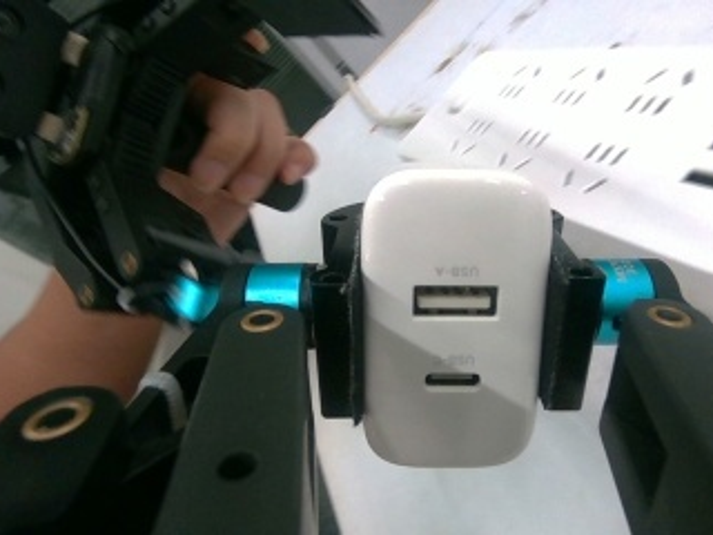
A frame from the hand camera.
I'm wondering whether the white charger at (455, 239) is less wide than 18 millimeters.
no
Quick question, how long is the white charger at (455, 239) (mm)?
57
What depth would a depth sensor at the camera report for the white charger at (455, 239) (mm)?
87
